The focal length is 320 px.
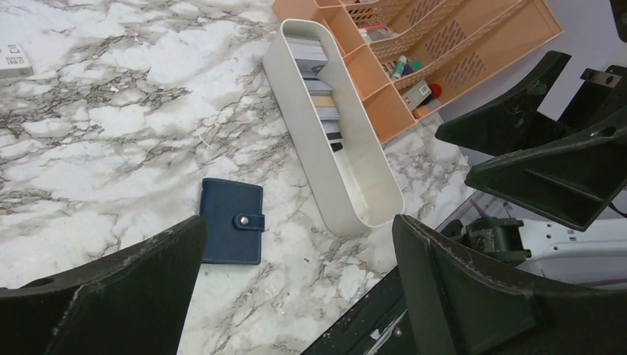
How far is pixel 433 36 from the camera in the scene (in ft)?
2.355

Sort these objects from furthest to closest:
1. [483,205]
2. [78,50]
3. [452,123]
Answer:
[483,205] → [78,50] → [452,123]

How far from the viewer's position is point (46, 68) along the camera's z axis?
1.168 ft

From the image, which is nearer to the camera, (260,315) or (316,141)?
(260,315)

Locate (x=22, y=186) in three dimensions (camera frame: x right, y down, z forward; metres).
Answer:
(-0.288, 0.005, 0.310)

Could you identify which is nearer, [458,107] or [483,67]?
[483,67]

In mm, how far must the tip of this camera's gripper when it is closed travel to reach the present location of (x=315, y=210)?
338

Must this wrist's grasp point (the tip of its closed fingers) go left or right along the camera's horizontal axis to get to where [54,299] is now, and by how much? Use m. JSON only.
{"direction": "left", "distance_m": 0.043}

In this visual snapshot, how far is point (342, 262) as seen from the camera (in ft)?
1.580

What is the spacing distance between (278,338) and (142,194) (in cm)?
23.7

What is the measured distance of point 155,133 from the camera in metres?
0.397

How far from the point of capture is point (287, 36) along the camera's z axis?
50.1cm

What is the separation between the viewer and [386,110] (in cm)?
56.2

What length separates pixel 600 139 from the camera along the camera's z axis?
187mm

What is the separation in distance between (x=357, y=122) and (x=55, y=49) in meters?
0.400

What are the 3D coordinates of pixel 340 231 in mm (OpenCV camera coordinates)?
(35, 74, 471)

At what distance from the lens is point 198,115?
1.432 ft

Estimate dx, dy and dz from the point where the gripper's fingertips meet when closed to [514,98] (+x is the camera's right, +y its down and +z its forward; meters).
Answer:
(0.182, -0.092, 0.132)

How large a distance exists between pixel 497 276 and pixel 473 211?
27.67 inches

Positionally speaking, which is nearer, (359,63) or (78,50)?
(78,50)

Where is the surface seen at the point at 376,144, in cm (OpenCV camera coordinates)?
(9.3, -5.6, 49.5)

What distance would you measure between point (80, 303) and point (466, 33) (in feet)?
2.561

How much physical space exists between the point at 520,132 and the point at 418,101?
0.370 metres

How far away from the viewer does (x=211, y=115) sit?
0.448 meters

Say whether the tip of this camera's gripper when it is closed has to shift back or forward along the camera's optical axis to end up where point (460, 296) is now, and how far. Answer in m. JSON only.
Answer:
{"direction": "back", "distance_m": 0.066}

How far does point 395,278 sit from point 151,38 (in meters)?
0.512

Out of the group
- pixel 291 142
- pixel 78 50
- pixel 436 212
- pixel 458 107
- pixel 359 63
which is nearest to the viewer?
pixel 78 50
